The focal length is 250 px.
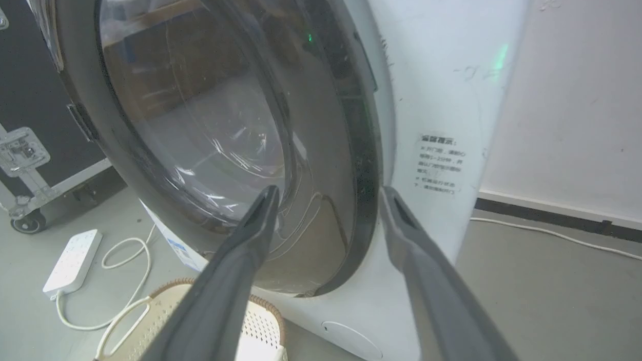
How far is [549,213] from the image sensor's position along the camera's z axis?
654mm

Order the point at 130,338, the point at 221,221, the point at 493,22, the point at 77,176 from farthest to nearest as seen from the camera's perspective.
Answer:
1. the point at 77,176
2. the point at 130,338
3. the point at 221,221
4. the point at 493,22

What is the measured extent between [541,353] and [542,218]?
0.369 meters

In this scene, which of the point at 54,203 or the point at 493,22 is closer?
the point at 493,22

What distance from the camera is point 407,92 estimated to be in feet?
0.531

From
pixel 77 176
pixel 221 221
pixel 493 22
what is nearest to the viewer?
pixel 493 22

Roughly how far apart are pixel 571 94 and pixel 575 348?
1.683 feet

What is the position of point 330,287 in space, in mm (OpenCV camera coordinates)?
(9, 105, 246)

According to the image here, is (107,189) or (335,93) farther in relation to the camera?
(107,189)

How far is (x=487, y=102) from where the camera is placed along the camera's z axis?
143 mm

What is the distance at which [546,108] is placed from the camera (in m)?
0.536

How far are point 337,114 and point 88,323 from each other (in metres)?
0.852

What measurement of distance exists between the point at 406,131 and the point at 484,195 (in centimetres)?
68.3

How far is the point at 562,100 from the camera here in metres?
0.513

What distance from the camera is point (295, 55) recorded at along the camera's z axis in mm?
128

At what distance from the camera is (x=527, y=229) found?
0.678 metres

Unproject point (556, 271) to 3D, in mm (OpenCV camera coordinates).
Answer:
(565, 218, 575)

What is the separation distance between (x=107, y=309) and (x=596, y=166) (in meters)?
1.256

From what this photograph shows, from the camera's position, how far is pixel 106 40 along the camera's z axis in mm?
294

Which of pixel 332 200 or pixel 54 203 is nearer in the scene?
pixel 332 200

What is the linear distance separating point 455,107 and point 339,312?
348 mm

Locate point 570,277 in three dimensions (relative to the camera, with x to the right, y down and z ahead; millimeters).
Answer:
(588, 228, 557)

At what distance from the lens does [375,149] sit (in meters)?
0.136
